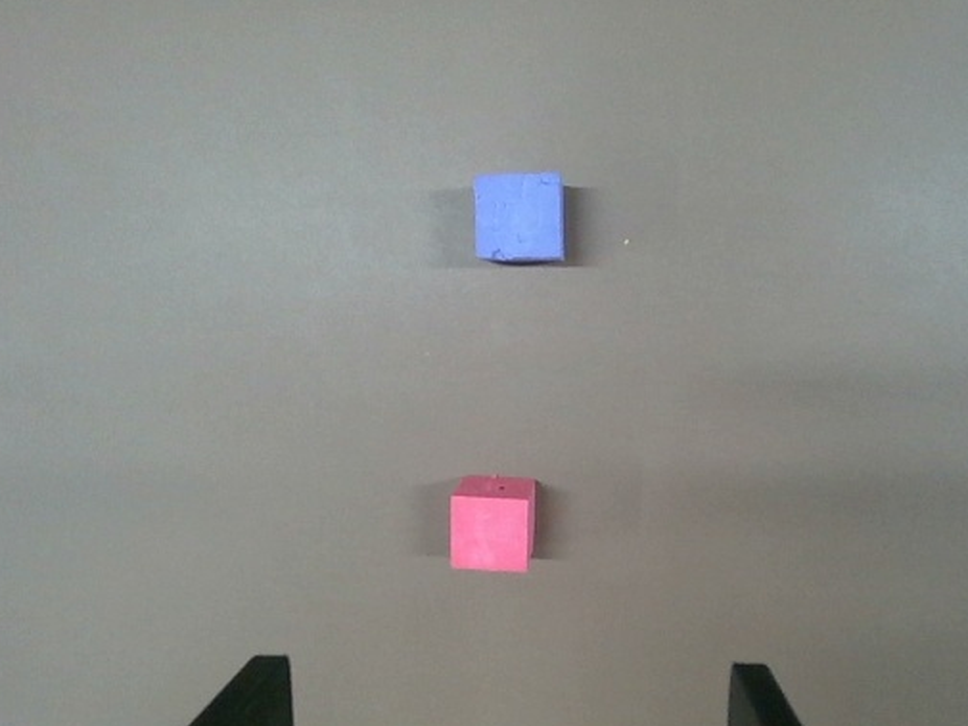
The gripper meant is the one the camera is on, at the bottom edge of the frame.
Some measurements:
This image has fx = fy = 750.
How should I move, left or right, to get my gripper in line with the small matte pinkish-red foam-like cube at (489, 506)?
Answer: left
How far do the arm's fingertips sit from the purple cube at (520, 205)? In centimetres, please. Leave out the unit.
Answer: 42.7
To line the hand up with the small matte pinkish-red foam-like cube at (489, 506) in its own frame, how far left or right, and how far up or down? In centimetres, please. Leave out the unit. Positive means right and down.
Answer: [-4.3, 3.7]
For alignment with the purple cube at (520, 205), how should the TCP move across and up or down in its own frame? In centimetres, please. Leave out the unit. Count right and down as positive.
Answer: [-1.7, -18.5]
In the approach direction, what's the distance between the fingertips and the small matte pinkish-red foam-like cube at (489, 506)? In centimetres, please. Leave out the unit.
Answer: 40.3
